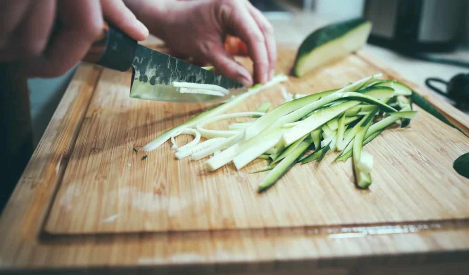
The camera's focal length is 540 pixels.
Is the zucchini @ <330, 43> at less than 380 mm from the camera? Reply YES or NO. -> NO
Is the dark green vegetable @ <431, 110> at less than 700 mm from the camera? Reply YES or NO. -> YES
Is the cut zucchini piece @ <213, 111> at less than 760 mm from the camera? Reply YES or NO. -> YES
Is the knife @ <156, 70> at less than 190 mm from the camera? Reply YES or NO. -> NO
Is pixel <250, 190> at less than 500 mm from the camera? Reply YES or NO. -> YES
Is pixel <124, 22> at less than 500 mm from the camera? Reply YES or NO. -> YES
